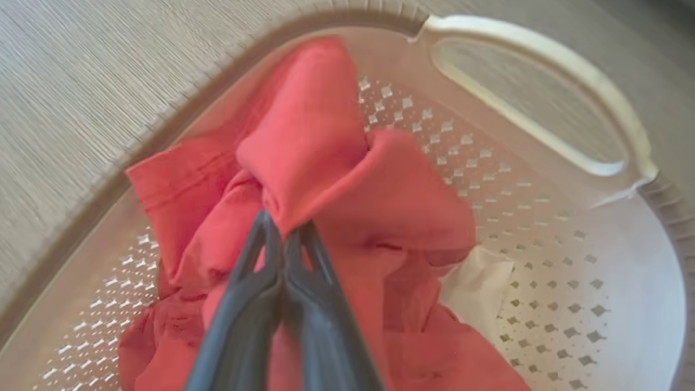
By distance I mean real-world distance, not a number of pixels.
Let me check the distance from point (91, 251) to point (551, 190).
Estimated: 22.3cm.
Let me check the distance from point (3, 354) to point (560, 166).
Estimated: 25.7cm.
Let me check the distance from point (475, 386) to point (184, 83).
Estimated: 30.3cm.
Is point (551, 190) less than 12cm out from the lens? (Y/N)
N
Where along the depth axis is point (560, 166), counting from the camera?
That's 20.2cm.
i need the depth for point (475, 386)
I'd estimate 20.2cm.
